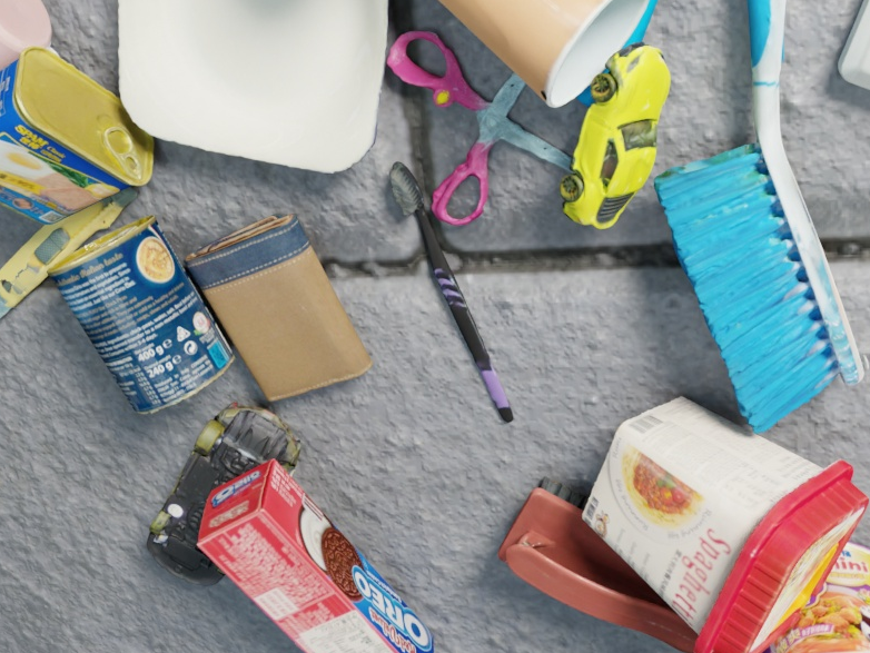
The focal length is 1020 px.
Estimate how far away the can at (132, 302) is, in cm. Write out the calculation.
Edge pixels: (98, 238), (192, 395)
True size: about 12.0 cm
Size in pixels = sqrt((192 - 98)^2 + (395 - 238)^2) = 183 px
Distance from the camera = focal length * true size / size in pixels = 1020 * 12.0 / 183 = 66.9 cm
